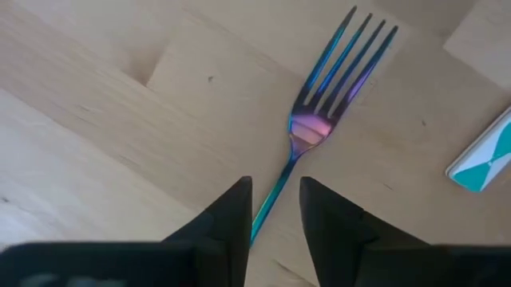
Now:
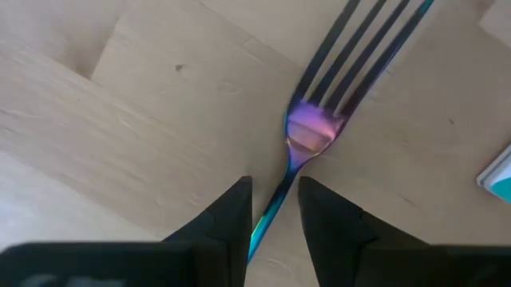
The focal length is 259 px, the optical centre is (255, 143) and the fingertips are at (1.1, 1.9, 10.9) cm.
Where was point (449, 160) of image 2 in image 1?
[421, 155]
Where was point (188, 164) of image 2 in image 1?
[215, 152]
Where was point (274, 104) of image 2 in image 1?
[279, 107]
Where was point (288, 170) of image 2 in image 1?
[290, 159]
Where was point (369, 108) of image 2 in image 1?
[356, 111]
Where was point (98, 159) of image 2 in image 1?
[149, 146]
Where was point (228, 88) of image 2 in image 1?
[246, 95]
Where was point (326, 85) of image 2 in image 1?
[322, 92]
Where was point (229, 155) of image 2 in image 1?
[245, 146]
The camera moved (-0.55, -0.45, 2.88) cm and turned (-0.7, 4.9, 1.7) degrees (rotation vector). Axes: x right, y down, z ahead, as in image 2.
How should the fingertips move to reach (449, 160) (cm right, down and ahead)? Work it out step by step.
Same point in image 1: (421, 155)
Lens distortion: small
Corrected for the turn = (421, 155) rotated by (0.7, -4.9, -1.7) degrees = (391, 147)
Shift in x = 391 − 449 = -58 px
Pixels from centre = 391 − 255 = 136 px
Depth = (focal length × move right − pixels from centre × move ahead) ÷ shift = (259 × (-0.55) − 136 × 2.88) ÷ (-58) = (-142.45 − 391.68) ÷ (-58) = -534.13 ÷ (-58) = 9.2 cm
Right of the camera = (x − centre x) × depth ÷ focal length = (449 − 255) × 9.2 ÷ 259 = 6.9 cm
Down from the camera = (y − centre y) × depth ÷ focal length = (160 − 143) × 9.2 ÷ 259 = 0.6 cm
Offset = (right, down, depth) − fingertips = (6.9, 0.6, 9.2) − (1.1, 1.9, 10.9) = (5.8, -1.3, -1.7) cm
Between the fingers? no
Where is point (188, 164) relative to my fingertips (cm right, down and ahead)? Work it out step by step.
Same point in image 1: (215, 152)
Lens distortion: small, but the parallax is too slight for a reliable depth
Depth by eye ≈ 9.9 cm
Right of the camera = (x − centre x) × depth ÷ focal length = (188 − 255) × 9.9 ÷ 259 = -2.6 cm
Down from the camera = (y − centre y) × depth ÷ focal length = (164 − 143) × 9.9 ÷ 259 = 0.8 cm
Offset = (right, down, depth) − fingertips = (-2.6, 0.8, 9.9) − (1.1, 1.9, 10.9) = (-3.7, -1.1, -1.0) cm
Between the fingers? maybe
